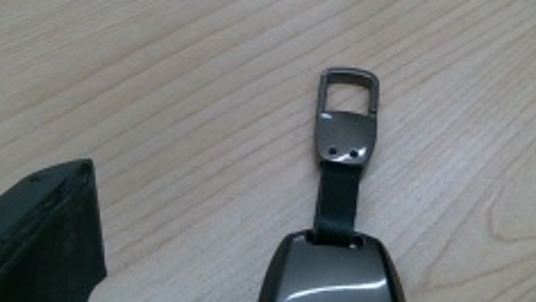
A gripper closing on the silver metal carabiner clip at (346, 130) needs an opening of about 19 mm.
